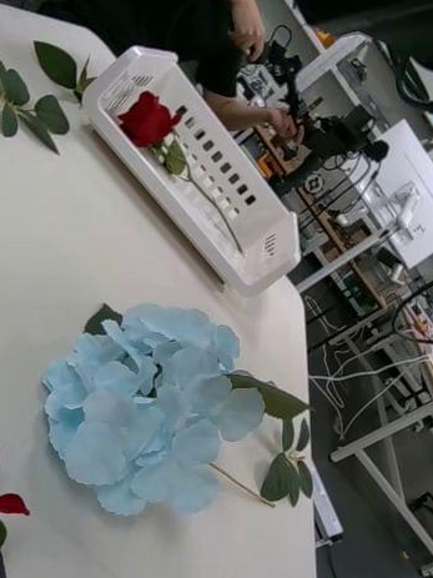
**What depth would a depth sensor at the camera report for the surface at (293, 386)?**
Depth: 751mm.

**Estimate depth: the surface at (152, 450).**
About 301mm from the camera.

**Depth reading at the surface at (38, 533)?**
It's about 273mm away.

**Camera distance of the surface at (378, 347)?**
Close to 4233mm.

